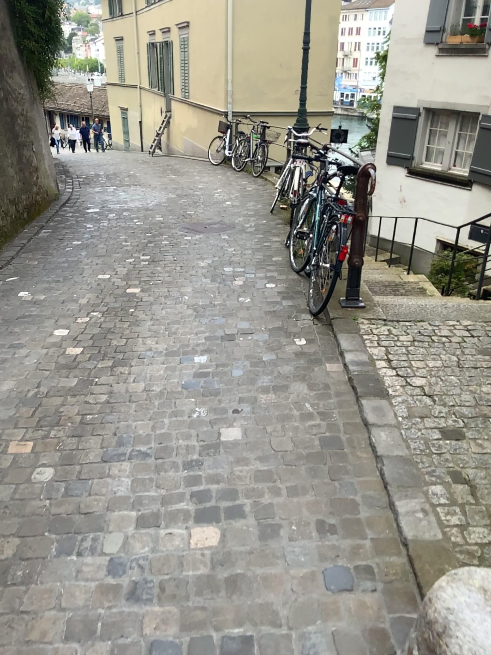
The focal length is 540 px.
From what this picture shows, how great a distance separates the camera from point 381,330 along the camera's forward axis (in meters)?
3.41

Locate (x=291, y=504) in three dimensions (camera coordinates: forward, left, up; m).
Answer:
(2.02, -0.18, -0.68)

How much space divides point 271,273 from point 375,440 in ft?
8.45

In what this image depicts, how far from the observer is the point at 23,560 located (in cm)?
180

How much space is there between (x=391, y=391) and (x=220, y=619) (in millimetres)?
1468

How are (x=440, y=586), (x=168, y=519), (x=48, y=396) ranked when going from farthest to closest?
(x=48, y=396) → (x=168, y=519) → (x=440, y=586)

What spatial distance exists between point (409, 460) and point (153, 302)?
2.43 meters

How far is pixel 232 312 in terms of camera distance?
387cm

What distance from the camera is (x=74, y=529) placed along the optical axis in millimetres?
1927

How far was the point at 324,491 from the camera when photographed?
208 centimetres

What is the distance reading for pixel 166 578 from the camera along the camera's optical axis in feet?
5.65

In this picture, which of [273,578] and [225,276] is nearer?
[273,578]

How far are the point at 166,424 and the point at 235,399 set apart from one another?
0.39 meters

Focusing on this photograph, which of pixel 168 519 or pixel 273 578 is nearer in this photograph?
pixel 273 578

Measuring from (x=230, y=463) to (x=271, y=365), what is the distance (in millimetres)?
915

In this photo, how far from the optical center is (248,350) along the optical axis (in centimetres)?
328

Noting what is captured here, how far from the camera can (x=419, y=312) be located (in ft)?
12.2

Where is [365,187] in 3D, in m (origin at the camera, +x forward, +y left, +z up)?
(3.45, -0.77, 0.85)

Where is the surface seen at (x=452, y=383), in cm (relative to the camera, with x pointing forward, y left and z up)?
(275, -106, -32)

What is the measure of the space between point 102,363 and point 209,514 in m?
1.44

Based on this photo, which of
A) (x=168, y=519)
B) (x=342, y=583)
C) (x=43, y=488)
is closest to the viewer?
(x=342, y=583)

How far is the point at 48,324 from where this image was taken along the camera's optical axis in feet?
12.3

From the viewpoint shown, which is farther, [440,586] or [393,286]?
[393,286]
